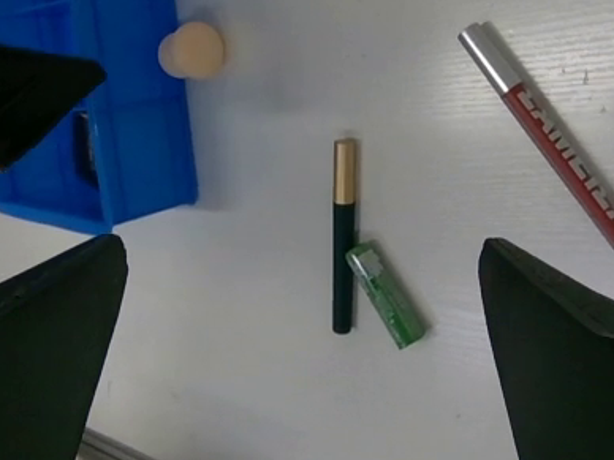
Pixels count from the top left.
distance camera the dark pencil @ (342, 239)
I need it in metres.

0.400 metres

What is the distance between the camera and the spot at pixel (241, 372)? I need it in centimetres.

52.7 centimetres

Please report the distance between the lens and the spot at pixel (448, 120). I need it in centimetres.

33.9 centimetres

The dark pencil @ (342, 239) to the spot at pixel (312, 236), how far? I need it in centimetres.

3.7 centimetres

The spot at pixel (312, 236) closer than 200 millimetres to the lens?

no

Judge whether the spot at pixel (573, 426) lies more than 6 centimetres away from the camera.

yes

